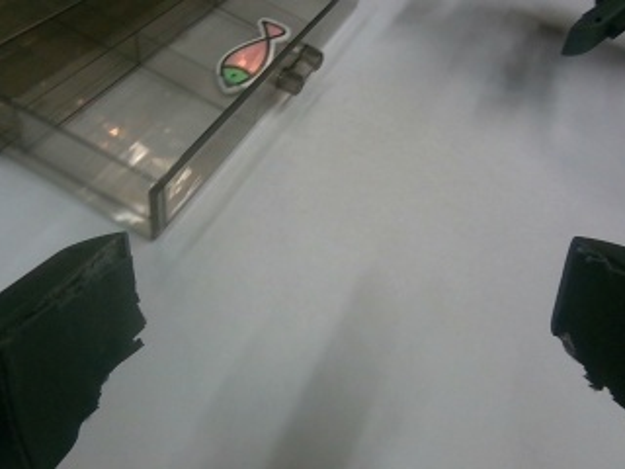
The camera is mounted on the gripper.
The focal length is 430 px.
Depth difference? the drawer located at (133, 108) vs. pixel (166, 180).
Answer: About 53 mm.
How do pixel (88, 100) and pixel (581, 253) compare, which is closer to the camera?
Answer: Pixel (581, 253).
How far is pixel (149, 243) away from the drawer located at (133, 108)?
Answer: About 74 mm.
